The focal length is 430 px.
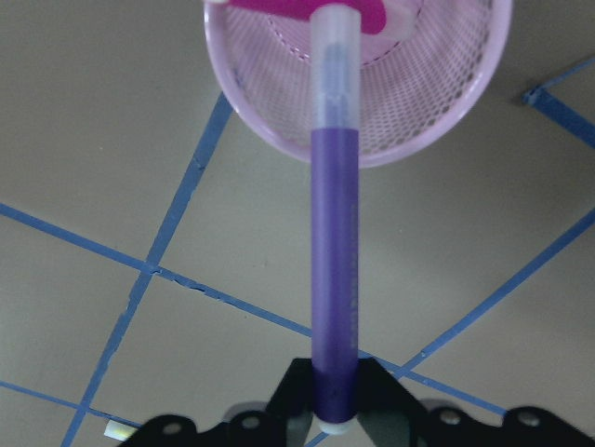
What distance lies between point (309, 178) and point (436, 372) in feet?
0.761

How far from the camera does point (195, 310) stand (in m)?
0.353

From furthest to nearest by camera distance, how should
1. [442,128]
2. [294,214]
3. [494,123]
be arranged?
[294,214] > [494,123] > [442,128]

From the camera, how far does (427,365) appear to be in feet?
1.256

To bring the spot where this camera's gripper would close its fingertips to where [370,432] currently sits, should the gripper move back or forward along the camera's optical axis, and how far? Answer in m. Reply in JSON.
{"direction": "back", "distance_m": 0.054}

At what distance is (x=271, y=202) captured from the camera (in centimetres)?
28.5

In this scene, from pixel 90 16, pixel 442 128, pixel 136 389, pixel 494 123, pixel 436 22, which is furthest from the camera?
pixel 136 389

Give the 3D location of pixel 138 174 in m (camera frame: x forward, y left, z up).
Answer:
(0.276, 0.103, 0.032)

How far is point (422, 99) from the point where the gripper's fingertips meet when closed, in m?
0.110

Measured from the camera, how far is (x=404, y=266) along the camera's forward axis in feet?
1.029

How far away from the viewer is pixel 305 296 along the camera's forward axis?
0.338 metres

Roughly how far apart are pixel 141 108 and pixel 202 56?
0.049 m

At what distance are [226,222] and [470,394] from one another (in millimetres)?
288

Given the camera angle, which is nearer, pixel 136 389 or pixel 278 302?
pixel 278 302

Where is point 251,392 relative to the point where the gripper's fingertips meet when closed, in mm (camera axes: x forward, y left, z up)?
(262, 60, -106)

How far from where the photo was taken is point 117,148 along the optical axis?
266mm

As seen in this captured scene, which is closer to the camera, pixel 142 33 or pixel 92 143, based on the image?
pixel 142 33

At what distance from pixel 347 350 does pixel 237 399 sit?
1.100 ft

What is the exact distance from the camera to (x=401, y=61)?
0.191 m

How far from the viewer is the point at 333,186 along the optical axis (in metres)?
0.128

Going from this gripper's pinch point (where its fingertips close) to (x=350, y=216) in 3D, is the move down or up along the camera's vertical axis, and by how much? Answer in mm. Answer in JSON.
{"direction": "up", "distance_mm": 60}

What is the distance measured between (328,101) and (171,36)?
0.138 meters

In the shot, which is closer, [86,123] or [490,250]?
[86,123]

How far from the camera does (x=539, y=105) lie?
0.237m

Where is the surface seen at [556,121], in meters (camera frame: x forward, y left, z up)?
(0.242, -0.144, 0.058)

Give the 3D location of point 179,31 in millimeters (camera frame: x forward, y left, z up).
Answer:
(222, 62, 100)

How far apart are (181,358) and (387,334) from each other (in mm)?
186
